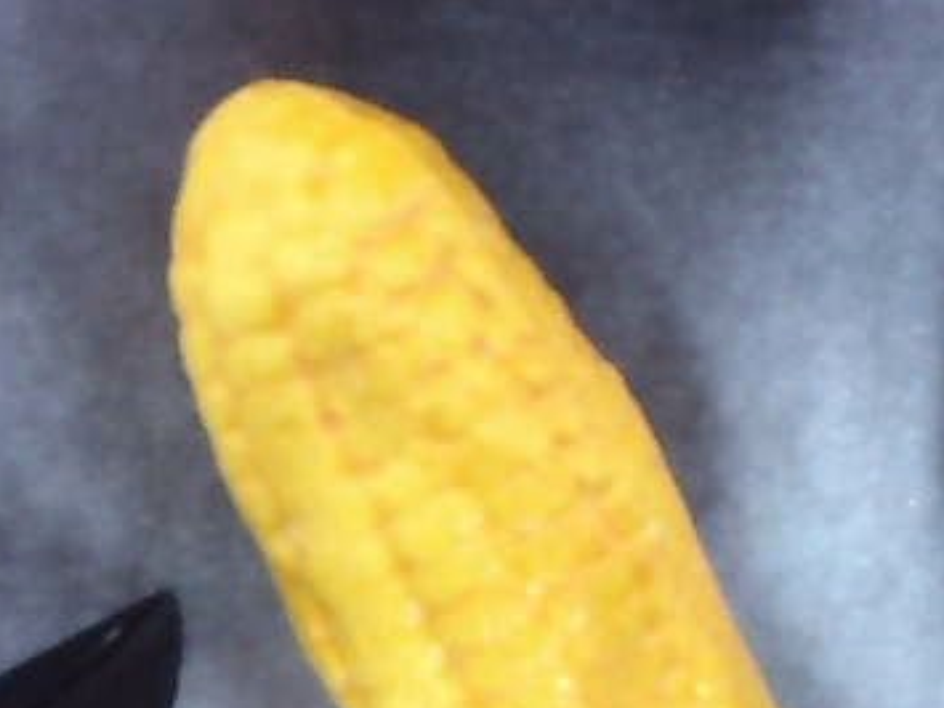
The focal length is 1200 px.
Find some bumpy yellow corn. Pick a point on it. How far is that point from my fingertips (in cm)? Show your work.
Where the fingertips would meet: at (588, 627), depth: about 13.3 cm
Bumpy yellow corn: at (448, 475), depth: about 10.1 cm
Forward = object depth - fingertip depth = 10.1 - 13.3 = -3.2 cm
Right of the fingertips: about -1.2 cm
Down from the fingertips: about -1.9 cm
Total distance = sqrt(forward^2 + right^2 + down^2) = sqrt((-3.2)^2 + (-1.2)^2 + (-1.9)^2) = 3.9 cm
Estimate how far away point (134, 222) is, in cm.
12.6
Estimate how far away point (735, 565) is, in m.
0.148
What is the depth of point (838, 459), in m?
0.148
